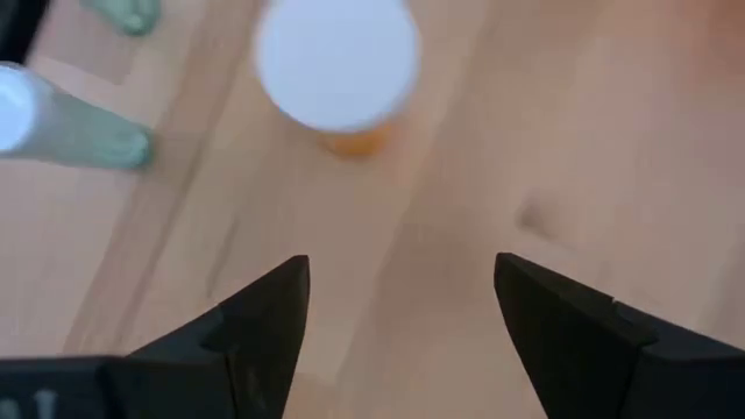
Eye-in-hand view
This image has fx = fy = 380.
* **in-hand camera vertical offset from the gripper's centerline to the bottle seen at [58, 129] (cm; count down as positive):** -4
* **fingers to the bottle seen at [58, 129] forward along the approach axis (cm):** 2
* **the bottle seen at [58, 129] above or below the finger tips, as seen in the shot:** above
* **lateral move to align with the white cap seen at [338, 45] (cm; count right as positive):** -2
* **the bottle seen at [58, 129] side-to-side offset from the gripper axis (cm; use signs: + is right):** -11
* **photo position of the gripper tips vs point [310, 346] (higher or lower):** higher
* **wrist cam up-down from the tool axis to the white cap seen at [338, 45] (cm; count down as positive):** -6
